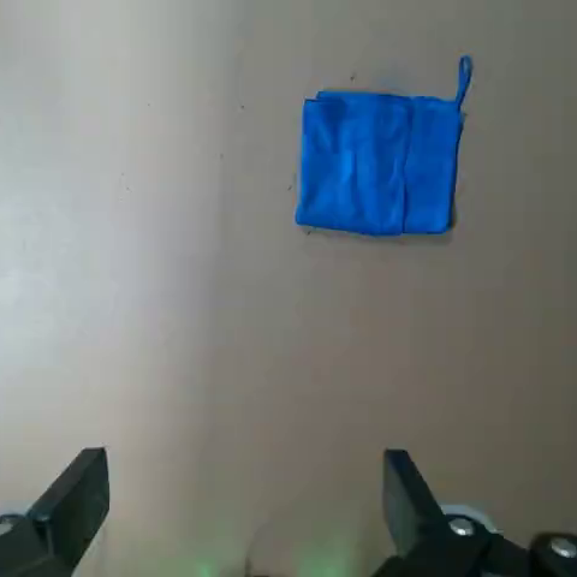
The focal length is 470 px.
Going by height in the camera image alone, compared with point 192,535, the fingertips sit higher.
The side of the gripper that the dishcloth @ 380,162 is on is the right.
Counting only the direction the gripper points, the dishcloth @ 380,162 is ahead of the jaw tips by 0.370 m.
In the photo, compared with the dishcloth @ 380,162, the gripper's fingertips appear lower.
